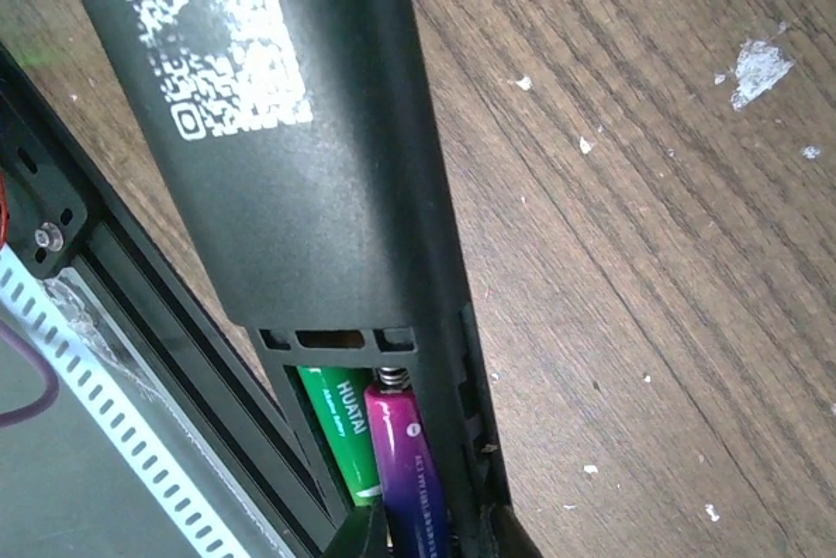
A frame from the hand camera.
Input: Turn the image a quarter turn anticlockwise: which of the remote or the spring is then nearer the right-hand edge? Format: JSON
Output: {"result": "the spring"}
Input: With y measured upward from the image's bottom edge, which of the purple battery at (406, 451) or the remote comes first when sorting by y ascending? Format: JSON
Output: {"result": "the purple battery"}
